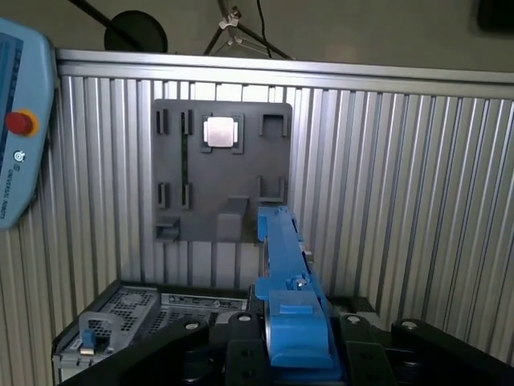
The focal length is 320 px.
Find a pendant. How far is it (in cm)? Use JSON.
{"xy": [20, 137], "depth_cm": 44.9}
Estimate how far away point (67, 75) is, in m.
0.465
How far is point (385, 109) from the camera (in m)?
0.478
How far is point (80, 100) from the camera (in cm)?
47.1
